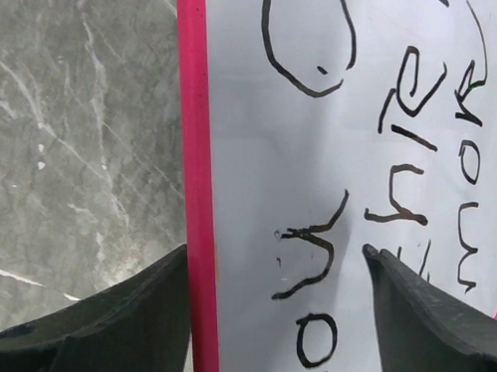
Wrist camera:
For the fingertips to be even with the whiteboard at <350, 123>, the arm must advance 0.05 m.
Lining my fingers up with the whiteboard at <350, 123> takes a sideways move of 0.02 m right.
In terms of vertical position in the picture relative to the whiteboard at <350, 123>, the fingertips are further down.
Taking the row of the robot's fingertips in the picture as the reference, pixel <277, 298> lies below it.
